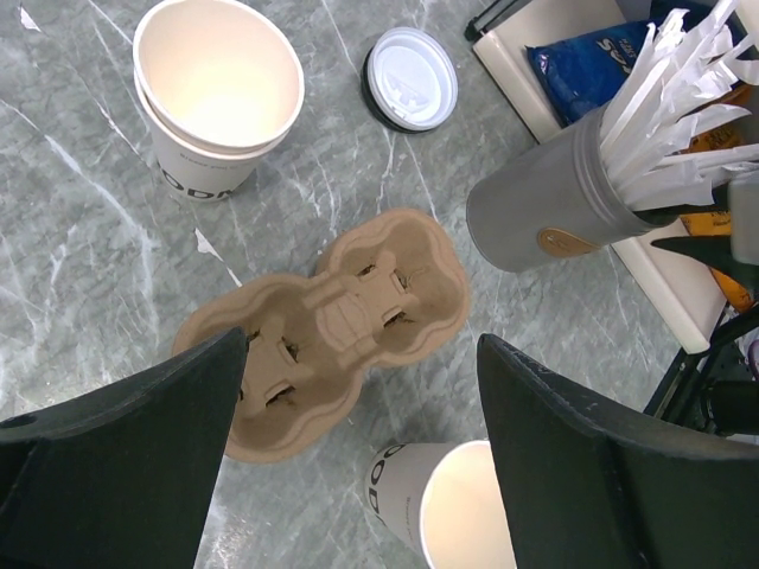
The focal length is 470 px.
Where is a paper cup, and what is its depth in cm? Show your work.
Position in the image: (219, 74)
Endpoints: (138, 77), (303, 77)
Apparent span = 303 − 138 = 165 px
Actual span ≈ 8.6 cm
Depth = focal length × actual span / apparent span = 470 × 8.6 / 165 = 24.5 cm
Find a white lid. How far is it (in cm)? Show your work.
Position in the image: (409, 70)
Endpoints: (381, 38), (443, 120)
Apparent span = √((443 − 381)² + (120 − 38)²) = 103 px
Actual span ≈ 9.2 cm
Depth = focal length × actual span / apparent span = 470 × 9.2 / 103 = 42.0 cm
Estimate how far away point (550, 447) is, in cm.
8.6
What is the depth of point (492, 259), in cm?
45.9
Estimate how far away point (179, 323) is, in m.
0.331
